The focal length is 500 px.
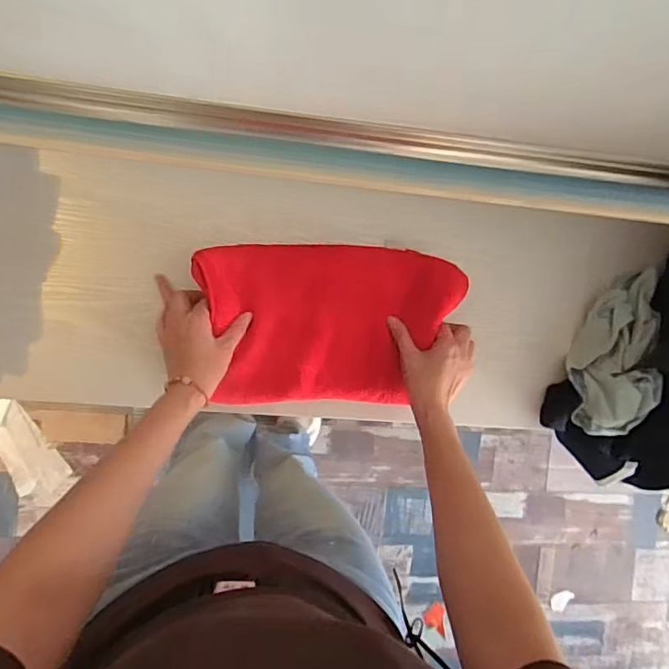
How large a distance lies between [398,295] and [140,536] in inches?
15.91

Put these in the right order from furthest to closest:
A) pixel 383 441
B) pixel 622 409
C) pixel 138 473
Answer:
pixel 383 441
pixel 622 409
pixel 138 473

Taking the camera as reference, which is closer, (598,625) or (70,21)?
(70,21)

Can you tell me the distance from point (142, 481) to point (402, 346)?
310 millimetres

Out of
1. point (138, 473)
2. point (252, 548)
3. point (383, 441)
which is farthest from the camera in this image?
point (383, 441)

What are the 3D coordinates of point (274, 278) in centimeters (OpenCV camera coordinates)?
(-7.0, -6.6, 58.2)

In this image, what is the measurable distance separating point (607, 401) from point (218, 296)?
18.76 inches

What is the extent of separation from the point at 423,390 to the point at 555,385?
0.213 meters

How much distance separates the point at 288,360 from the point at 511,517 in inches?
45.19

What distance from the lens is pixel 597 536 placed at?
1485mm

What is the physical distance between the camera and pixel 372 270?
60.3cm

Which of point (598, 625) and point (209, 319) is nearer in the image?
point (209, 319)

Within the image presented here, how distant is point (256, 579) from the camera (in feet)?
1.484

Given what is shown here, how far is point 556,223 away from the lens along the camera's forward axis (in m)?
0.667

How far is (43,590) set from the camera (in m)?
0.345

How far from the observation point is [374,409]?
1339mm

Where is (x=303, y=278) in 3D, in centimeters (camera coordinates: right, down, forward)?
(-3.6, -6.6, 58.8)

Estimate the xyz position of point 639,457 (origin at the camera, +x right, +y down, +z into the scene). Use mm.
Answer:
(382, 153, 635)

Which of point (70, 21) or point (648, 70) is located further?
point (648, 70)

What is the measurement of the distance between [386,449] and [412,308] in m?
0.830

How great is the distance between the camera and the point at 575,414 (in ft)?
2.072

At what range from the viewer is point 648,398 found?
60.5cm

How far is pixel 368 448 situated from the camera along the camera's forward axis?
135.3cm
